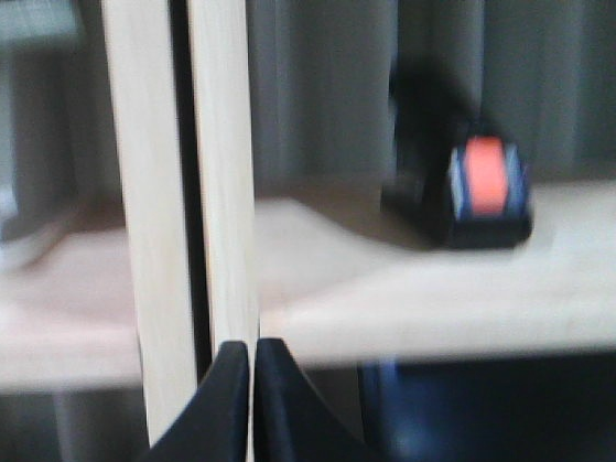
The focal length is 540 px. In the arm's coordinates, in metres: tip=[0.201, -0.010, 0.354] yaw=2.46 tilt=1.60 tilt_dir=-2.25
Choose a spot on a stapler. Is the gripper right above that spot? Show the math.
Stapler: at (457, 187)
Where the gripper would land: (251, 373)
Offset right in the picture ≈ 0.105 m
Offset up in the picture ≈ 0.157 m
Picture right, in the arm's axes = (cos(yaw), sin(yaw)) = (cos(2.46), sin(2.46)) = (-0.777, 0.630)
Picture up, in the arm's axes = (-sin(yaw), cos(yaw)) = (-0.630, -0.777)
Move = offset right × picture right + offset up × picture up = 0.105 × (-0.777, 0.630) + 0.157 × (-0.630, -0.777) = (-0.180, -0.056) m
Goal = tip + move = (0.201, -0.010) + (-0.180, -0.056) = (0.021, -0.066) m
Length of the move = √((-0.180)² + (-0.056)²) = 0.189 m
Lined up (within 0.02 m)? 0.189 ≥ 0.02, so no
